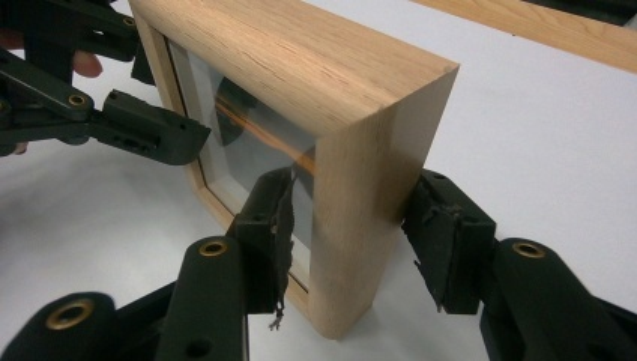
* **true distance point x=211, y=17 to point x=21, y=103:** 8.2 cm
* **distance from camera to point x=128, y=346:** 5.8 cm
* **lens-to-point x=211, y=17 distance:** 8.4 cm
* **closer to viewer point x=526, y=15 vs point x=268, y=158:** point x=268, y=158
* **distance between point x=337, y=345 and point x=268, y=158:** 9.3 cm
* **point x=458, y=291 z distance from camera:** 7.4 cm
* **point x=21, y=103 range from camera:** 11.2 cm
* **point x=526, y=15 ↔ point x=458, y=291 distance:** 35.4 cm
